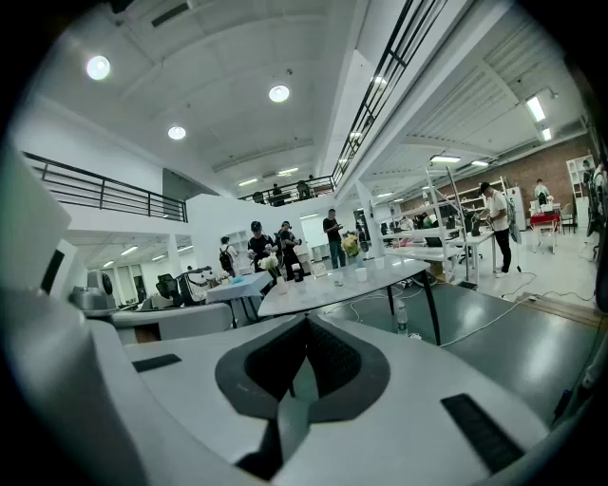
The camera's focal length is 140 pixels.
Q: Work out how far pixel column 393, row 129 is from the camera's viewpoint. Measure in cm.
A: 169.8 centimeters
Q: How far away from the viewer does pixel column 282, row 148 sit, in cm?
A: 600.7 centimeters
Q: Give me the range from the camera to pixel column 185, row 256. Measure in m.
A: 4.189 meters
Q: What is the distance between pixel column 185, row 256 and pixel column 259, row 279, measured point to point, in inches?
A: 171.7 inches
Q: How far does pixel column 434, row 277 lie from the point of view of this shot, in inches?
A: 67.7 inches
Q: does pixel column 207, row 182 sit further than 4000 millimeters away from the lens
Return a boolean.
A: true
